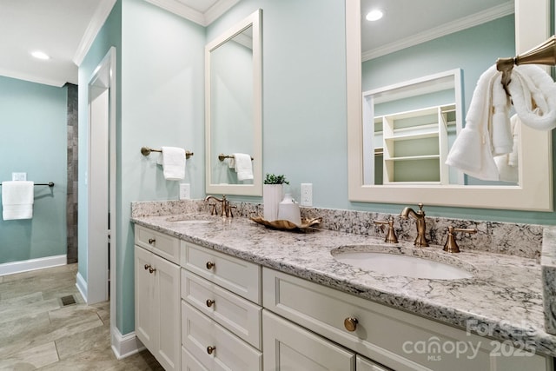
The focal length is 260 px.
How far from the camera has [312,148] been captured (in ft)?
4.69

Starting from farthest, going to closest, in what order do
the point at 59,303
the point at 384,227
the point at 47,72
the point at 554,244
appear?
the point at 47,72
the point at 59,303
the point at 384,227
the point at 554,244

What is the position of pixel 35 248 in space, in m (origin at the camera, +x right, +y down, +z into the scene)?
(-3.18, 0.82, 3.43)

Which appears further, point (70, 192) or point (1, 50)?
point (70, 192)

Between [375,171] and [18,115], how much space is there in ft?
14.3

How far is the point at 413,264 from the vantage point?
0.94 m

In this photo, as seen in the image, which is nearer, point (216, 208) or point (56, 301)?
point (216, 208)

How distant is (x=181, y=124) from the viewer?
6.79 feet

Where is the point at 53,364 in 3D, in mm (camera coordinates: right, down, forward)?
(-1411, 1124, 1646)

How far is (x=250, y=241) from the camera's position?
108cm

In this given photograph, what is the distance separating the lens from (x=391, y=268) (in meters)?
0.99

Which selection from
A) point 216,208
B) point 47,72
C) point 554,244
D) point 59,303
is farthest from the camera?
point 47,72

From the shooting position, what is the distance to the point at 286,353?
80cm

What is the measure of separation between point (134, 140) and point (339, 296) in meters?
1.73

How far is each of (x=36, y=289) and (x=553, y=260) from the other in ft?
13.0

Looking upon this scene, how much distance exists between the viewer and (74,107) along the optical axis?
3625mm

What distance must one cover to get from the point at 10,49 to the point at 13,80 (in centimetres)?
83

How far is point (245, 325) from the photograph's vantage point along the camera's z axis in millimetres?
944

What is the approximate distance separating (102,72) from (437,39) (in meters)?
2.40

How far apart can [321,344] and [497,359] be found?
383 millimetres

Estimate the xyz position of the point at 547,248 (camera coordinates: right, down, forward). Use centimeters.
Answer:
(53, 12, 51)

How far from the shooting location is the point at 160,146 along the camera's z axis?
195 centimetres

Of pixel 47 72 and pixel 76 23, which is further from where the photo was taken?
pixel 47 72
